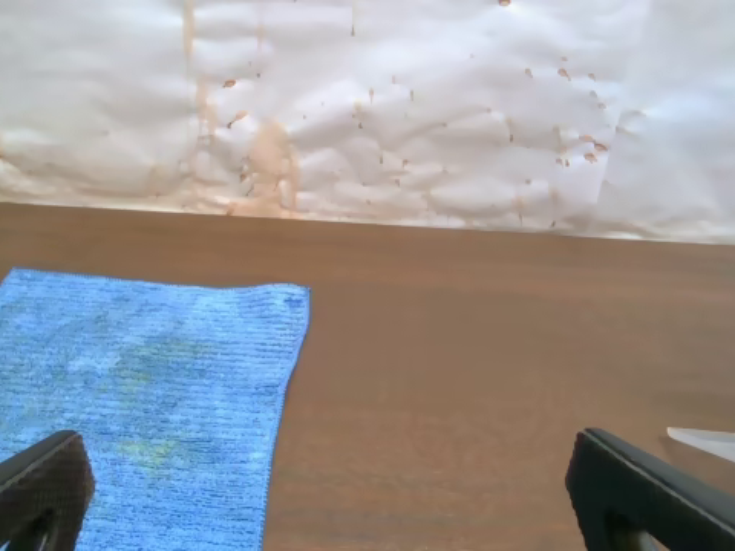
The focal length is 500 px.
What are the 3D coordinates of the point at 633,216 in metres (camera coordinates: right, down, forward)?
(0.318, -0.071, 0.630)

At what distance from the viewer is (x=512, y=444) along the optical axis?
330 millimetres

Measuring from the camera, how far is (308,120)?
1.885 feet

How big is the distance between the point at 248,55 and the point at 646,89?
435 mm

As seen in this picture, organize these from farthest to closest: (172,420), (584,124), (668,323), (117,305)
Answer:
(584,124) → (668,323) → (117,305) → (172,420)

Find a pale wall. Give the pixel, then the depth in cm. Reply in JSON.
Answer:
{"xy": [343, 106], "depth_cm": 56.8}

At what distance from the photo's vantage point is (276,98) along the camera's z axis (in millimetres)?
563

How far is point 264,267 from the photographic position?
509 millimetres

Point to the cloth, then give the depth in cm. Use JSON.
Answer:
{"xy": [83, 400], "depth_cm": 32.1}

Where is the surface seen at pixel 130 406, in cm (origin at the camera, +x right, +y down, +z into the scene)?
(-16.0, 8.9, 32.1)

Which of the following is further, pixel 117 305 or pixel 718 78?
pixel 718 78

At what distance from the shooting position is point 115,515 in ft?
0.83

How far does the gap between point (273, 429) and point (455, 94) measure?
42.1 cm

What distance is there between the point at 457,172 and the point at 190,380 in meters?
0.40

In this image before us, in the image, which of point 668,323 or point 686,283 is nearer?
point 668,323

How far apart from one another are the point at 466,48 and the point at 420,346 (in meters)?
0.34

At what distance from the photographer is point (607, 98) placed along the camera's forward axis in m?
0.57

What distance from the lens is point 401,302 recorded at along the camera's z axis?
47.2 centimetres

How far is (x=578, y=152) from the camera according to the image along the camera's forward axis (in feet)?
1.95
